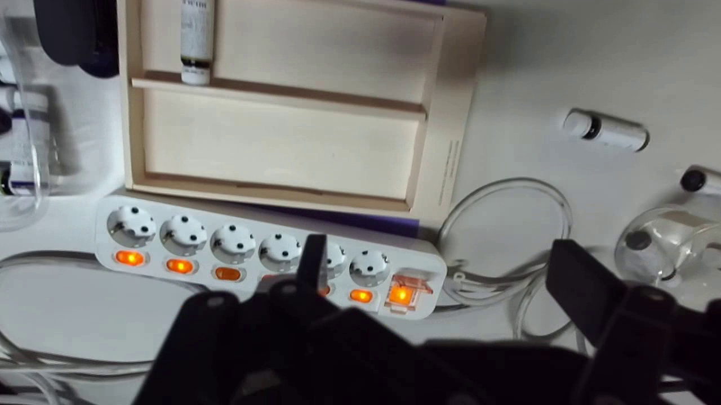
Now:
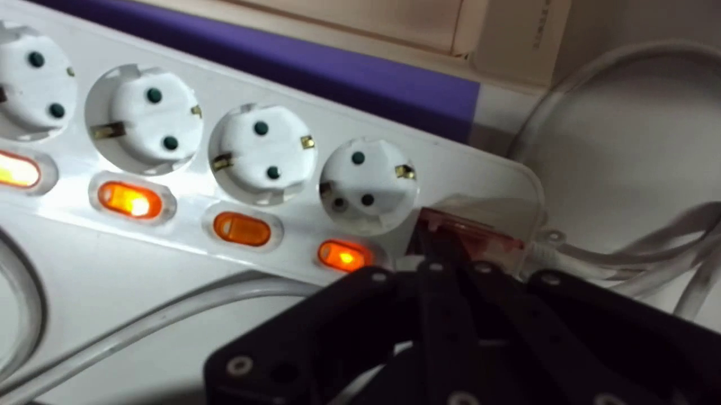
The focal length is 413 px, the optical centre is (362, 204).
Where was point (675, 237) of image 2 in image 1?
[532, 266]
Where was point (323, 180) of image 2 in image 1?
[350, 264]
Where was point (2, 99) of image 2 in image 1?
[221, 244]
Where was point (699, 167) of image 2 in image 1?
[538, 234]
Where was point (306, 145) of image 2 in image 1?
[342, 252]
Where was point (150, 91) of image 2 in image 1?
[276, 234]
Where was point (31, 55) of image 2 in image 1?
[232, 227]
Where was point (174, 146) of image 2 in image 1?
[286, 254]
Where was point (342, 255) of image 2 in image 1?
[360, 295]
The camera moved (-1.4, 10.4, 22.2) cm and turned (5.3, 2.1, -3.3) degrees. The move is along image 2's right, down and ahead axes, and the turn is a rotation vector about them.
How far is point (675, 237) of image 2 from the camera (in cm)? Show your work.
In image 1: (532, 266)
Lens distortion: small
Corrected for the turn = (532, 266) rotated by (-5.3, -2.1, 3.3) degrees = (513, 314)
Parallax in x = 513 − 675 = -162 px
Pixels from centre = 513 − 362 = 151 px
Depth = (focal length × move right − pixels from centre × move ahead) / parallax = (413 × (-1.4) − 151 × 22.2) / (-162) = (-578.2 − 3352.2) / (-162) = -3930.4 / (-162) = 24.3 cm
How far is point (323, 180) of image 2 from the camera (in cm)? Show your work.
In image 1: (350, 264)
Lens distortion: small
Corrected for the turn = (350, 264) rotated by (-5.3, -2.1, 3.3) degrees = (330, 303)
Parallax in y = 303 − 180 = 123 px
Pixels from centre = 303 − 204 = 99 px
Depth = (focal length × move down − pixels from centre × move ahead) / parallax = (413 × 10.4 − 99 × 22.2) / 123 = (4295.2 − 2197.8) / 123 = 2097.4 / 123 = 17.1 cm
